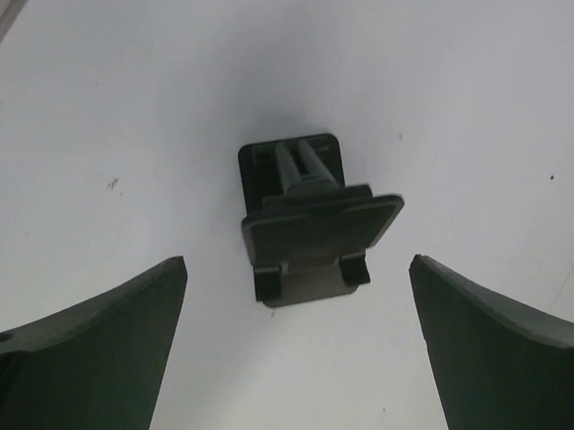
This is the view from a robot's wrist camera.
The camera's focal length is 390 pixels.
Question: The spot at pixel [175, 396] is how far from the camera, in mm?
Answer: 273 millimetres.

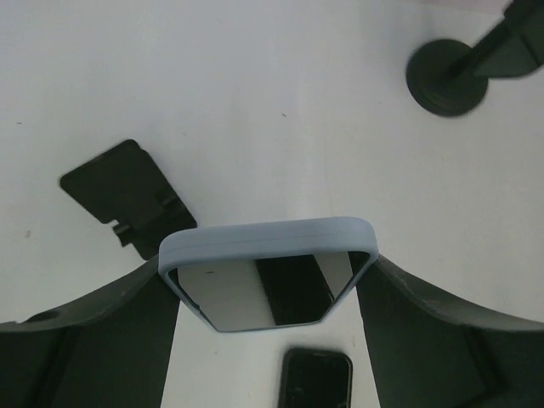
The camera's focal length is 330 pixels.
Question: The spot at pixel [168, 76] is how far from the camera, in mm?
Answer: 412 millimetres.

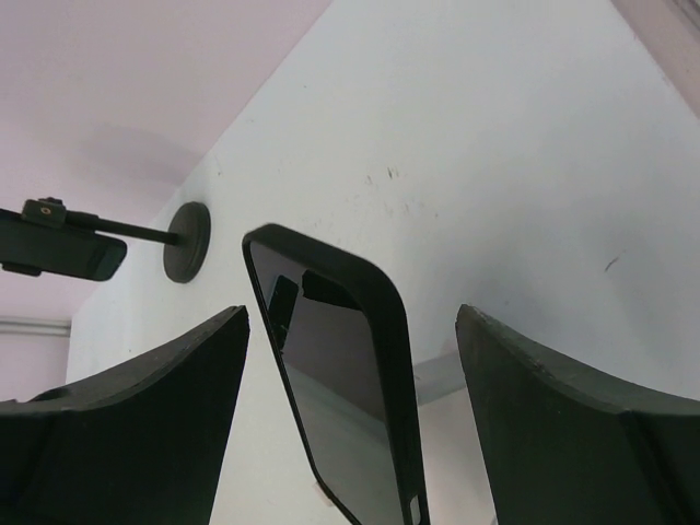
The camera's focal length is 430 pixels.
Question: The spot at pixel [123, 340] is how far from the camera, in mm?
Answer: 708 millimetres.

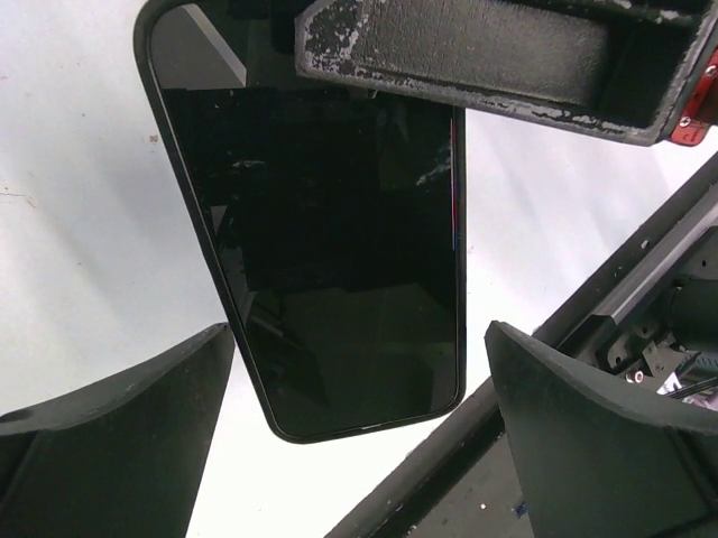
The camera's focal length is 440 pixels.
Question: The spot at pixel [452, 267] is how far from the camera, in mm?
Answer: 137 millimetres.

